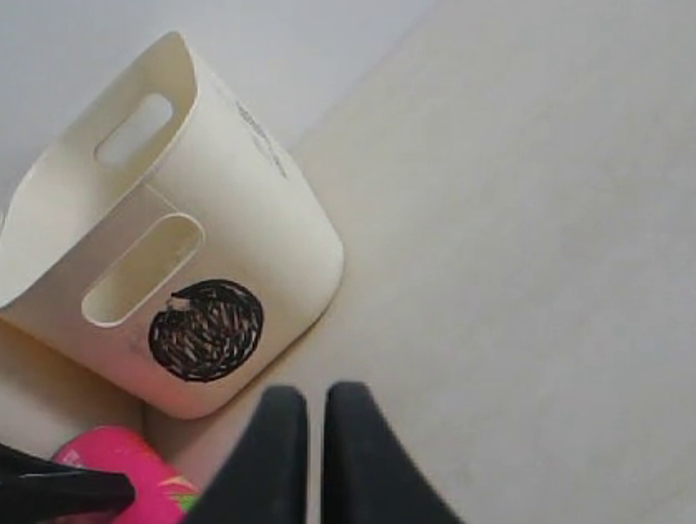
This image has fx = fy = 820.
(1) The surface at (147, 496) is how far from the surface at (216, 60)?
1: 14in 2: 30in
Solution: 1
(2) The surface at (279, 345) is how far from the surface at (22, 481)?
1: 7in 2: 26in 3: 50in 4: 13in
Solution: 1
(3) The surface at (502, 170) is how far from the surface at (263, 70)?
1: 6in 2: 16in 3: 4in 4: 10in
Solution: 4
(4) I need to know if the surface at (502, 170) is closer than 9.7in to the camera.
1: No 2: Yes
Solution: 1
(5) What's the distance to the surface at (499, 341) from the camera position?
1: 15in 2: 22in 3: 32in
Solution: 1
(6) Check the photo: how much farther is the surface at (216, 60) than the surface at (22, 481)?
1: 7in 2: 11in 3: 3in 4: 4in
Solution: 2
(7) Which of the two, the surface at (279, 345) or the surface at (147, 496), is further from the camera?
1: the surface at (279, 345) 2: the surface at (147, 496)
Solution: 1
